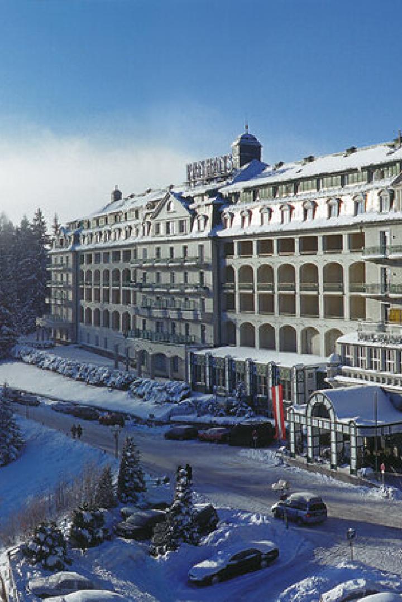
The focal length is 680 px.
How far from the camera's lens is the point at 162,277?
7731 centimetres

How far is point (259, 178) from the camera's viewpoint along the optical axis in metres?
71.0

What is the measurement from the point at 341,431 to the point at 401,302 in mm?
12647

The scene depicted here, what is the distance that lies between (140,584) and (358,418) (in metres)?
19.2

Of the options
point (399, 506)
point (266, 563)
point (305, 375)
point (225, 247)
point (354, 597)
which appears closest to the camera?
point (354, 597)

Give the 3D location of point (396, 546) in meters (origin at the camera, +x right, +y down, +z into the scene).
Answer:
(8.97, 11.27, 31.19)

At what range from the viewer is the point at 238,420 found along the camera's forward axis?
55844mm

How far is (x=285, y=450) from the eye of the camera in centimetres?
4753

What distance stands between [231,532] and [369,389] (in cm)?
1756

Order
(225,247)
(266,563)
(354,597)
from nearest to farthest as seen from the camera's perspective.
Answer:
(354,597)
(266,563)
(225,247)

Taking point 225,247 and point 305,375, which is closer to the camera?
point 305,375

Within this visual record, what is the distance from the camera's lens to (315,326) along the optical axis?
2338 inches

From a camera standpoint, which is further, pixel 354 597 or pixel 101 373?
pixel 101 373

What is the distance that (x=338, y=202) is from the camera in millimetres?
56594

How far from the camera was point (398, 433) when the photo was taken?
145 feet

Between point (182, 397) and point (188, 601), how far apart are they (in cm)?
3704

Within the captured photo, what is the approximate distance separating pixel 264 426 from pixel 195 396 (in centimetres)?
1336

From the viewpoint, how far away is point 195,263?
70.9 meters

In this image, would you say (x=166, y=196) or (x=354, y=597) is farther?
(x=166, y=196)

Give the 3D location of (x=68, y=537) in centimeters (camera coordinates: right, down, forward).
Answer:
(-654, 1169, 3356)

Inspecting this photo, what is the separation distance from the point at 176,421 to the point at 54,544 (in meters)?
28.8

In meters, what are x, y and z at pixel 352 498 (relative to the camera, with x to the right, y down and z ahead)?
(8.55, 11.14, 38.41)

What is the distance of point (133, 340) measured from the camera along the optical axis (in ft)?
258
